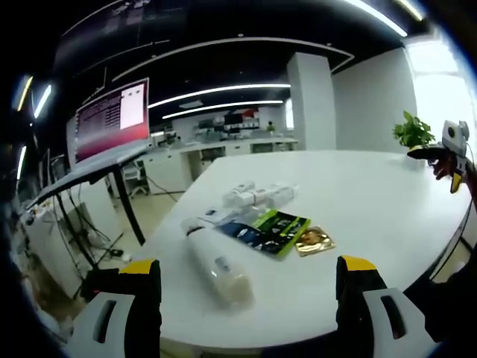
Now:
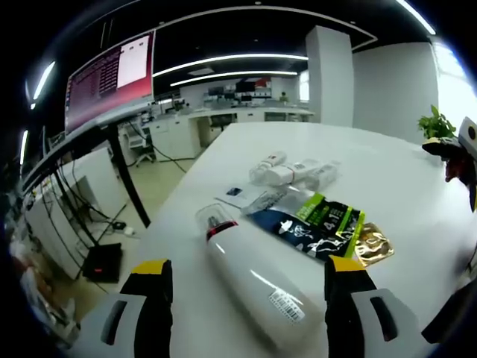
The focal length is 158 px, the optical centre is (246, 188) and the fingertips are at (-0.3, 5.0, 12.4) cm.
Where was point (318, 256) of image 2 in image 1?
[263, 249]
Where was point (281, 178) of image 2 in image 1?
[244, 200]
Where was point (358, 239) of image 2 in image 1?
[299, 238]
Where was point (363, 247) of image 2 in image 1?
[303, 243]
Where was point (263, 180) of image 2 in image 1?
[233, 204]
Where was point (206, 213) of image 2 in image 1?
[188, 222]
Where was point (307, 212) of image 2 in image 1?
[260, 222]
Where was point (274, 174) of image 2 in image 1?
[239, 198]
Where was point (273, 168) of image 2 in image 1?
[240, 194]
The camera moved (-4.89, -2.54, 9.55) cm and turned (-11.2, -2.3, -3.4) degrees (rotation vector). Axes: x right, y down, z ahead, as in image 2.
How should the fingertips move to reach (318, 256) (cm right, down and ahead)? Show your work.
In image 1: (263, 249)
Lens distortion: too large to triangulate
Estimated depth ~ 15.0 cm
Right of the camera ~ 8.0 cm
Down from the camera ~ 7.6 cm
From the fingertips = (right, down, depth) - fingertips = (8.0, 7.6, 15.0) - (-0.3, 5.0, 12.4) = (8.3, 2.6, 2.6) cm
Between the fingers? no
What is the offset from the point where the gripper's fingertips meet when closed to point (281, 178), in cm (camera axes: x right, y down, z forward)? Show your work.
In image 1: (244, 200)
Lens distortion: small
With the camera's turn undone = (244, 200) rotated by (11.2, 2.3, 3.4) degrees = (251, 169)
Shift in x = 251 - 281 = -30 px
Pixels from centre = 251 - 246 = 5 px
Depth = (focal length * move right - pixels from centre * move ahead) / shift = (158 * (-4.89) - 5 * 9.55) / (-30) = (-772.62 - 47.75) / (-30) = -820.37 / (-30) = 27.3 cm
Right of the camera = (x - centre x) * depth / focal length = (281 - 246) * 27.3 / 158 = 6.0 cm
Down from the camera = (y - centre y) * depth / focal length = (178 - 188) * 27.3 / 158 = -1.7 cm
From the fingertips = (right, down, depth) - fingertips = (6.0, -1.7, 27.3) - (-0.3, 5.0, 12.4) = (6.3, -6.7, 14.9) cm
Between the fingers? no
